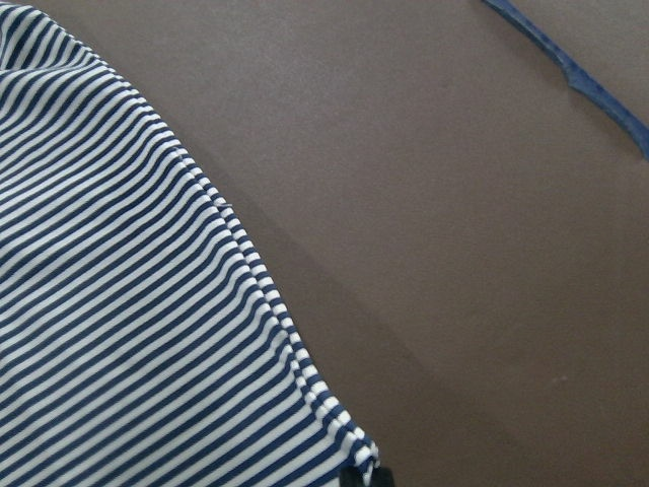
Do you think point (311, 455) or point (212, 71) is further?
point (212, 71)

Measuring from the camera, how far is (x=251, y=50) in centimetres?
22.7

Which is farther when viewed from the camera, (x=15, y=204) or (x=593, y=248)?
(x=15, y=204)

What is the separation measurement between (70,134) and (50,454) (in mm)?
135

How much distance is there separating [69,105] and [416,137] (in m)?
0.16

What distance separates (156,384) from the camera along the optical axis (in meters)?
0.18

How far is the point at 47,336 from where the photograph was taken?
0.19 m

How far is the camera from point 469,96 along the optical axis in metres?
0.21

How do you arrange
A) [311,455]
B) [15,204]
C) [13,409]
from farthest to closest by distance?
[15,204] > [13,409] > [311,455]

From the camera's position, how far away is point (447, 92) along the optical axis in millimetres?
208

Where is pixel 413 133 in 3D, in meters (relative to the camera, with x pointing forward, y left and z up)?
(0.206, -0.038, 0.048)

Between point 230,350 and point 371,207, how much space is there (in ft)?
0.27

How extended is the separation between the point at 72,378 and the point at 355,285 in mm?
117

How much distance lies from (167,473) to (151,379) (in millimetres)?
33

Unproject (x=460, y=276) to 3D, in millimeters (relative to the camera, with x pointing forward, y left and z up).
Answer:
(189, -54, -14)

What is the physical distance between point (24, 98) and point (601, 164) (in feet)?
0.84

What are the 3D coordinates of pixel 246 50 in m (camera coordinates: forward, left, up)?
(0.227, 0.038, 0.093)

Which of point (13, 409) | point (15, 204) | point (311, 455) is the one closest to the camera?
point (311, 455)

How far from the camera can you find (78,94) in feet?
0.69

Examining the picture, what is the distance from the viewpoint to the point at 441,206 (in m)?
0.20

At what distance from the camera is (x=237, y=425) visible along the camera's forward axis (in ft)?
0.55

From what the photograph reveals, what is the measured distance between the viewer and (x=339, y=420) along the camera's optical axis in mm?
155

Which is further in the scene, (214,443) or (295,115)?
(295,115)
